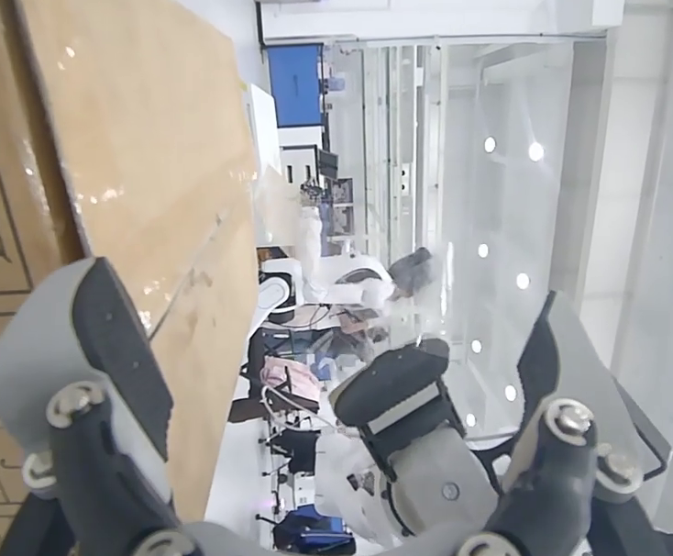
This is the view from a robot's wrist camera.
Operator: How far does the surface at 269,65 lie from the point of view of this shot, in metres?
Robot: About 7.691 metres.
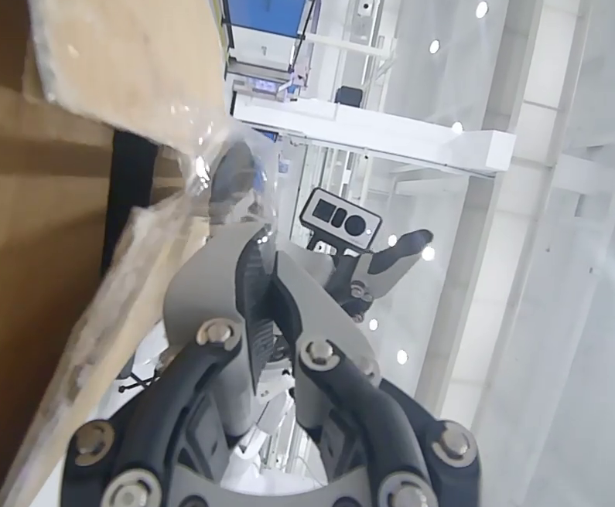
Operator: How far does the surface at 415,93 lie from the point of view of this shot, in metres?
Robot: About 8.148 metres.
